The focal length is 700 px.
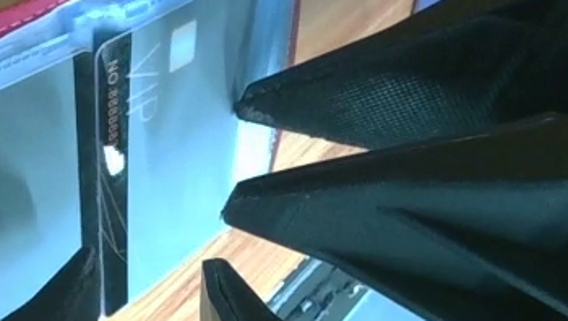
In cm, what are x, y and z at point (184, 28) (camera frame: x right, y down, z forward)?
(-2.4, -3.1, 16.1)

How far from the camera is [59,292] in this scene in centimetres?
11.0

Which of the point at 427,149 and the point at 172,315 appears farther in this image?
the point at 172,315

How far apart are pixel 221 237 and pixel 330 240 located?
0.088 m

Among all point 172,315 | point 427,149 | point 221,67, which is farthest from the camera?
point 172,315

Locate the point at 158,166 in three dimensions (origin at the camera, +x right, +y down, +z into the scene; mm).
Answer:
(-32, 1, 177)

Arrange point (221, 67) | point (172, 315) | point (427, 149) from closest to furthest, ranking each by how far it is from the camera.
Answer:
point (427, 149) → point (221, 67) → point (172, 315)

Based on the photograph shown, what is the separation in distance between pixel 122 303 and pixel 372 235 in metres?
0.076

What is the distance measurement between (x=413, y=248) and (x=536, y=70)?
5.3 cm

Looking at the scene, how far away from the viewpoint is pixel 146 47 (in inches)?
6.04

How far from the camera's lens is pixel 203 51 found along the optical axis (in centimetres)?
17.2

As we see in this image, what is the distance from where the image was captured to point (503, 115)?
0.191 m

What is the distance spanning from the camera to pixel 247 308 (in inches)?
4.22

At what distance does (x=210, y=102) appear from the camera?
184mm

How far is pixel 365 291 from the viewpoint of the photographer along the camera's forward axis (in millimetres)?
465

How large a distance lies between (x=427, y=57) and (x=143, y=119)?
0.069 metres

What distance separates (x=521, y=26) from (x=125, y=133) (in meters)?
0.093

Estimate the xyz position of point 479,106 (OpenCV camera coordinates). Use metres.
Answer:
(0.048, -0.014, 0.188)

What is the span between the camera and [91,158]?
0.505ft

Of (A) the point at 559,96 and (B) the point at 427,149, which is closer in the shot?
(B) the point at 427,149

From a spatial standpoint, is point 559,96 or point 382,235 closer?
point 382,235

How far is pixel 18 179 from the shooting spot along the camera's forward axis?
138 mm
